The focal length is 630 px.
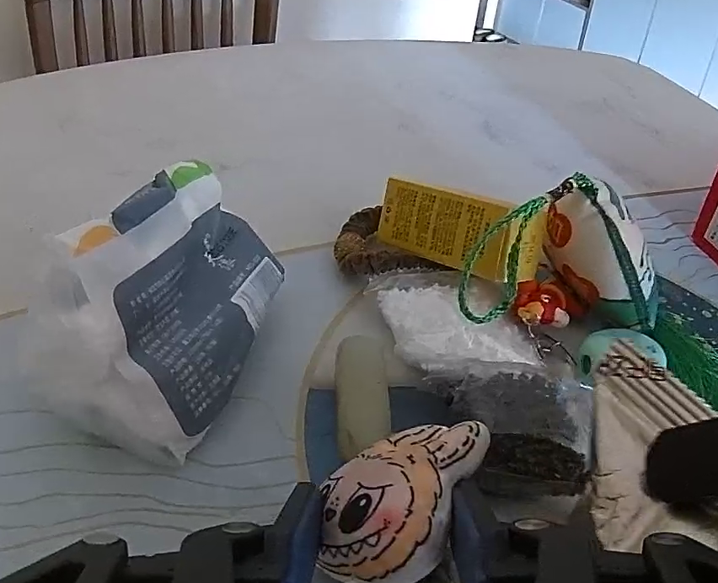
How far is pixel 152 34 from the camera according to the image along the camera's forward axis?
1.038 meters

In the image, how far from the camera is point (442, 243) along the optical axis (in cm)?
26.8

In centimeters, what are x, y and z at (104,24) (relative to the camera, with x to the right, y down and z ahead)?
(-44.7, -47.6, 98.0)

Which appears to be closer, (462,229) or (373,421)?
(373,421)

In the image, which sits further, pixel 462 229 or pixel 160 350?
pixel 462 229

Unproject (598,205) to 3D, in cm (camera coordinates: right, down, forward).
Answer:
(10.0, -3.7, 25.0)

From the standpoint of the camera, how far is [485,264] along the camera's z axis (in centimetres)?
25.7

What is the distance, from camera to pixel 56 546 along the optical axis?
177 millimetres

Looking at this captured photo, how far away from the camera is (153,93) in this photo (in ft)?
1.452

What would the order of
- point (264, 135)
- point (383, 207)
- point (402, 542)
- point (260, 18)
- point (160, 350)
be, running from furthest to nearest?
point (260, 18) → point (264, 135) → point (383, 207) → point (160, 350) → point (402, 542)

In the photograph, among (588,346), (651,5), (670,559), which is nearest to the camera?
(670,559)

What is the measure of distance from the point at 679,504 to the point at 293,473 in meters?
0.130

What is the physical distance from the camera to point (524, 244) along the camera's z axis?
25.5 centimetres

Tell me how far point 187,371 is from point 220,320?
0.091 feet

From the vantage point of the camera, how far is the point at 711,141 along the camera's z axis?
51.1 cm

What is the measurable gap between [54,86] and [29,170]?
0.461 ft

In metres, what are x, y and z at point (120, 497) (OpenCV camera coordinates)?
(-0.081, 0.068, 0.195)

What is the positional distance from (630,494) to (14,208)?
33.4cm

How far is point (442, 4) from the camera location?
4.600ft

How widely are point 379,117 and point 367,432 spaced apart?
289 mm

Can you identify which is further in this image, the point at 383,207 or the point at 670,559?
the point at 383,207

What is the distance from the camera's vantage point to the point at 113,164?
14.19 inches

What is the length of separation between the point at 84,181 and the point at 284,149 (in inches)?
4.87
